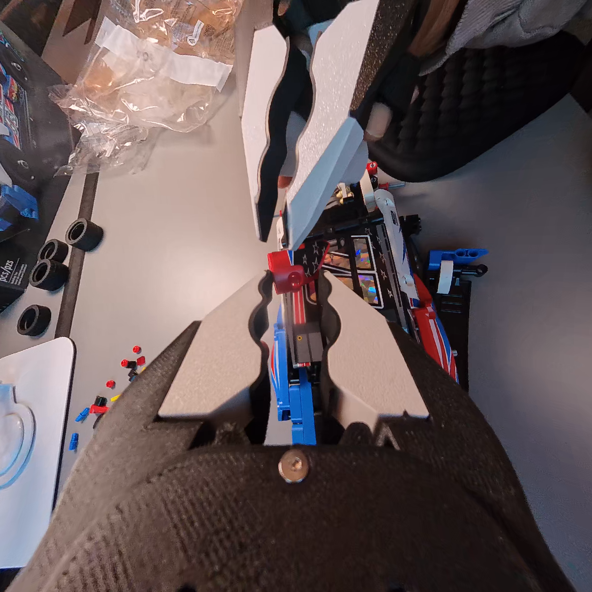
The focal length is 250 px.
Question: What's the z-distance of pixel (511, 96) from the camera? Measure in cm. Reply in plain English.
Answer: From where the picture was taken, pixel (511, 96) is about 21.2 centimeters away.

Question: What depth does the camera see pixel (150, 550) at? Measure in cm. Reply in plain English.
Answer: Along the camera's viewing axis, pixel (150, 550) is 4.0 centimeters out.

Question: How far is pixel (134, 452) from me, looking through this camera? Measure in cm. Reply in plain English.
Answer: Pixel (134, 452) has a depth from the camera of 5.6 centimeters.

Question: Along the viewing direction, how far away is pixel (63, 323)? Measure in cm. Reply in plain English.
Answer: The camera is separated from pixel (63, 323) by 33.5 centimeters.

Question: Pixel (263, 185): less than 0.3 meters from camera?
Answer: Yes.

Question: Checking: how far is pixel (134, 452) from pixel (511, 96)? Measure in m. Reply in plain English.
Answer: As the crow flies, pixel (134, 452) to pixel (511, 96) is 0.339 meters.

